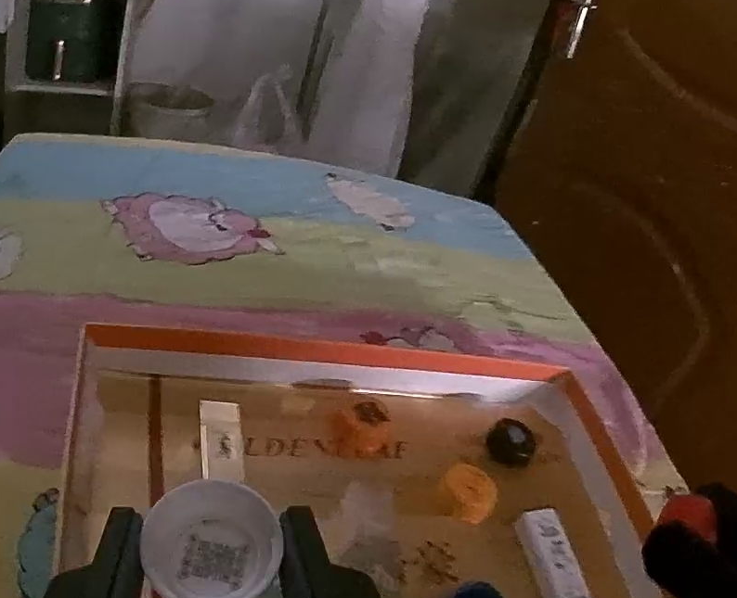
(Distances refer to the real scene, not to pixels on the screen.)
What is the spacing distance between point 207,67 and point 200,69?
2.4 centimetres

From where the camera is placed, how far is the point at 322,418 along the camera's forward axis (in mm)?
294

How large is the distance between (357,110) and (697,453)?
1106 mm

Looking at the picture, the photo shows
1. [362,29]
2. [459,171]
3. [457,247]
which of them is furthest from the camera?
[459,171]

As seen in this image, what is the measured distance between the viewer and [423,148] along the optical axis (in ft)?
5.41

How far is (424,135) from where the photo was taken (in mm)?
1653

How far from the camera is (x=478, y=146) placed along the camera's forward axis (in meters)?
1.38

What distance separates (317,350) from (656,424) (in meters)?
0.62

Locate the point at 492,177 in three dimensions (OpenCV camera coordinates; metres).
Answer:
(0.292, -0.278, 1.272)

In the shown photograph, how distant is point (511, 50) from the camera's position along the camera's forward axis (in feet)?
4.09

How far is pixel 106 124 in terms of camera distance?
1.50m

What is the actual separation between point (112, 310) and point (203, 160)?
256 mm

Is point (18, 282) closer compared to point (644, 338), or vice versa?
point (18, 282)

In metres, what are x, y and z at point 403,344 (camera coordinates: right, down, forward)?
(0.023, 0.029, 0.376)

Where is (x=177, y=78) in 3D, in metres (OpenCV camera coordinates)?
(-0.624, -0.800, 1.835)

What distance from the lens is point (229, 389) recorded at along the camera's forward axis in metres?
0.28

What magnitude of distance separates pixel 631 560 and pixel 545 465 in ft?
0.26

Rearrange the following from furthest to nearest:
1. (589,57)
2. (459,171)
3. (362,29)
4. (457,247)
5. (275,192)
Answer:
(459,171) > (362,29) > (589,57) > (457,247) > (275,192)

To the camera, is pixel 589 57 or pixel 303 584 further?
pixel 589 57

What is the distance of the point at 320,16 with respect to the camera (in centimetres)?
188.1

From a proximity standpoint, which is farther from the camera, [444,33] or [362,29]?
[444,33]

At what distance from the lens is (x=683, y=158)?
0.73m

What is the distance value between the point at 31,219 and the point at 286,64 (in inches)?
68.96
